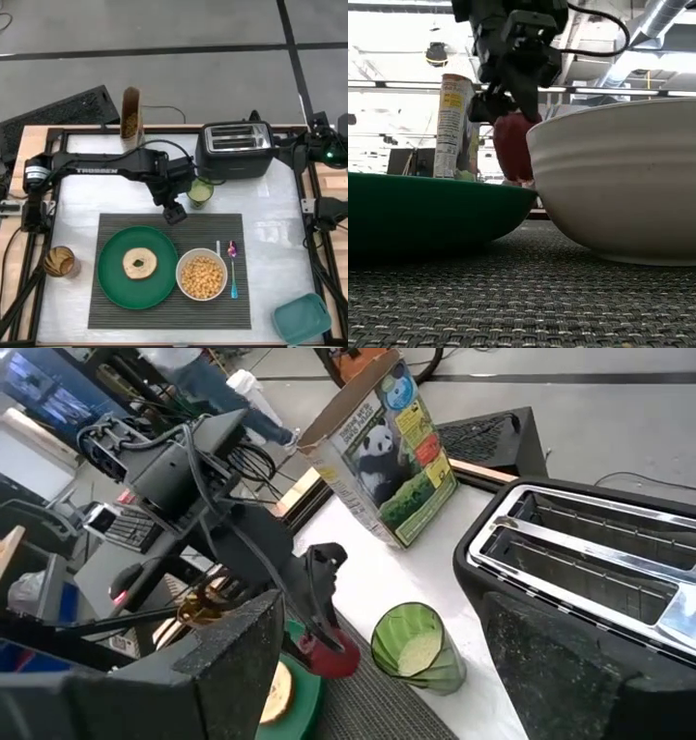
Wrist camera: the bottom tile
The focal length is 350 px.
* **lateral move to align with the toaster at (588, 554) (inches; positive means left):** -6.9
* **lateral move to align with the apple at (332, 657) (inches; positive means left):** 1.3
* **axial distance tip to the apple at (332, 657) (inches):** 10.0
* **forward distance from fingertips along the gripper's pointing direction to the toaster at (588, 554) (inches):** 6.2
